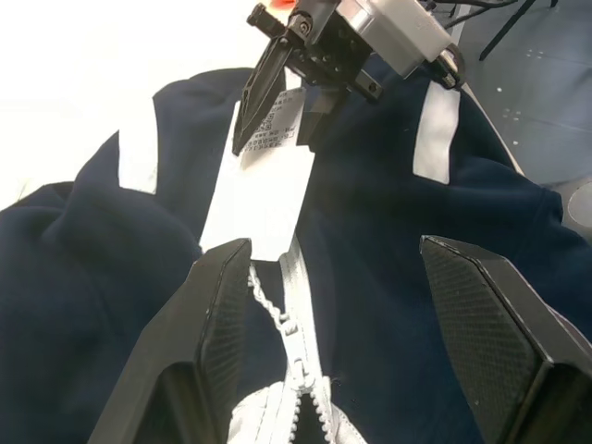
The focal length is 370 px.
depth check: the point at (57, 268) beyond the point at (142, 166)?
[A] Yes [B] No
[B]
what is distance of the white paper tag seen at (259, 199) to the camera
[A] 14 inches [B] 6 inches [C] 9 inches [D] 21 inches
[C]
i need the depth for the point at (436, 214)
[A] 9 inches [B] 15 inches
[A]
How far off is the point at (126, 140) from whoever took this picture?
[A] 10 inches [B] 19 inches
[A]
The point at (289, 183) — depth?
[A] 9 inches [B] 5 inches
[A]
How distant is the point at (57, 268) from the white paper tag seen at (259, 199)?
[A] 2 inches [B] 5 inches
[B]
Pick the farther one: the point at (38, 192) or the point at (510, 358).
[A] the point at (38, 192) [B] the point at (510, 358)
[A]
